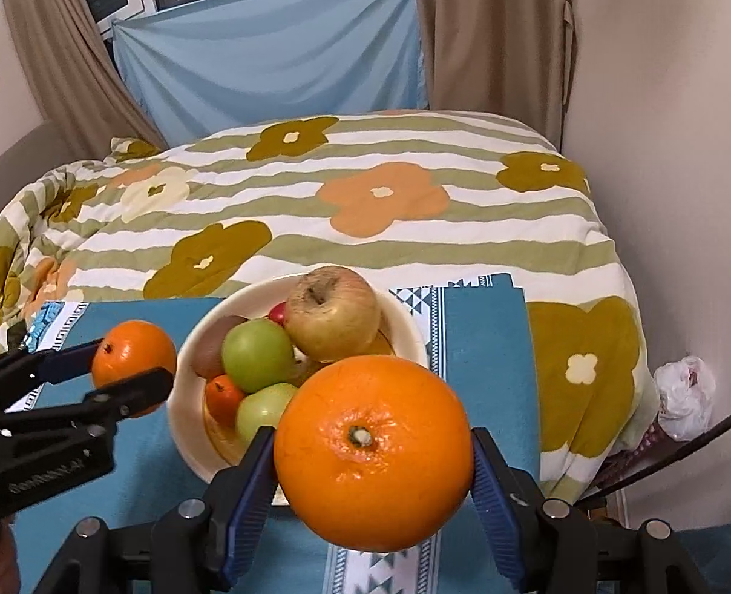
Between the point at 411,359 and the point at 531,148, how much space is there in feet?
3.017

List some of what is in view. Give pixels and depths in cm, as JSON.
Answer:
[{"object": "apple", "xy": [334, 315], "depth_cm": 24.8}, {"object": "cream bowl", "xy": [189, 430], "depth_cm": 23.7}]

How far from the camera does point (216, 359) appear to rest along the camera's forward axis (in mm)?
264

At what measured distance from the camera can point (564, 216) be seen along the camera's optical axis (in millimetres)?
646

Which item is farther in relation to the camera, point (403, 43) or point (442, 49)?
point (403, 43)

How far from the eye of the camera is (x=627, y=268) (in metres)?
0.804

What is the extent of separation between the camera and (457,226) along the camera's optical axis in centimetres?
69.6

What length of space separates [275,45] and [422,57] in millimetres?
571

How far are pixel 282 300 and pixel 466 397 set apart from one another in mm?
178

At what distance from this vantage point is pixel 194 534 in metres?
0.058

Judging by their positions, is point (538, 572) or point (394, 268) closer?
point (538, 572)

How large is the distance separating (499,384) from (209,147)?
48.38 inches

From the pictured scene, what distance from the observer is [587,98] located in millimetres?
894

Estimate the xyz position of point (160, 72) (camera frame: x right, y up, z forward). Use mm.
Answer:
(-888, 1015, 1229)

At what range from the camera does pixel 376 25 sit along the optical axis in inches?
44.78

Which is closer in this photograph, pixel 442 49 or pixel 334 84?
pixel 442 49

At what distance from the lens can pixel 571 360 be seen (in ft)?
1.488

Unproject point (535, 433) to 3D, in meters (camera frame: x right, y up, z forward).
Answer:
(0.118, -0.091, 0.225)
